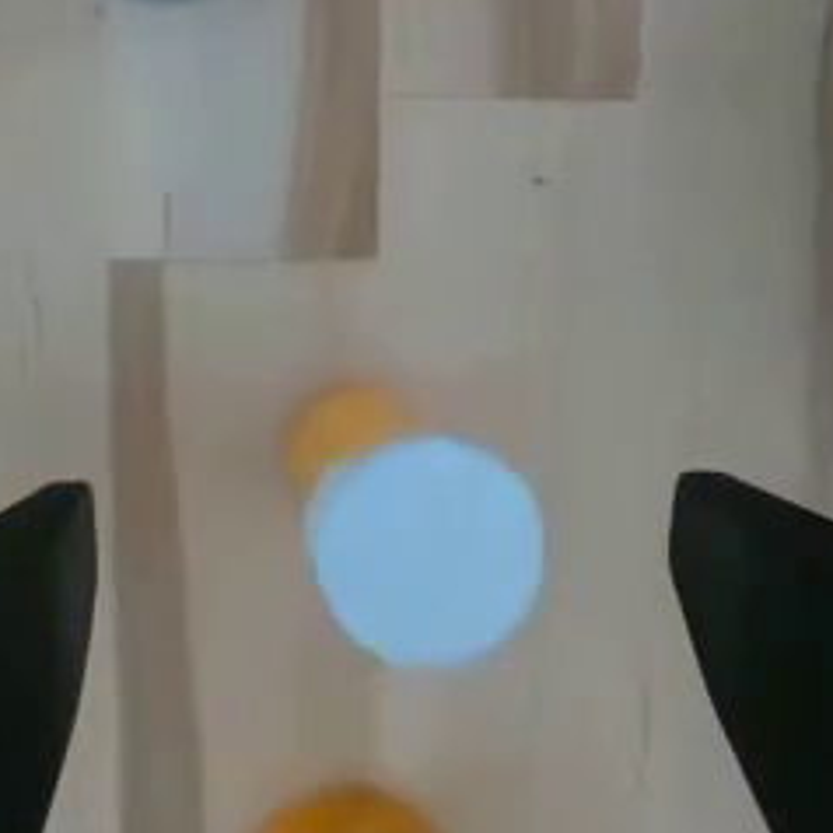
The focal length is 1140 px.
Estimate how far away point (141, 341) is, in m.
0.183
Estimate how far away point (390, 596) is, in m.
0.124
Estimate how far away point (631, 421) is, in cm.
19.1
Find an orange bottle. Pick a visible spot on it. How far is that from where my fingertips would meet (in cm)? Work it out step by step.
Where the fingertips would meet: pixel (378, 527), depth ≈ 11.0 cm
Orange bottle: pixel (425, 547), depth ≈ 12.4 cm
Forward = object depth − fingertip depth = 12.4 − 11.0 = 1.4 cm
Right of the fingertips ≈ 0.6 cm
Down from the fingertips ≈ 0.5 cm
Distance = √(forward² + right² + down²) = √(1.4² + 0.6² + 0.5²) = 1.6 cm
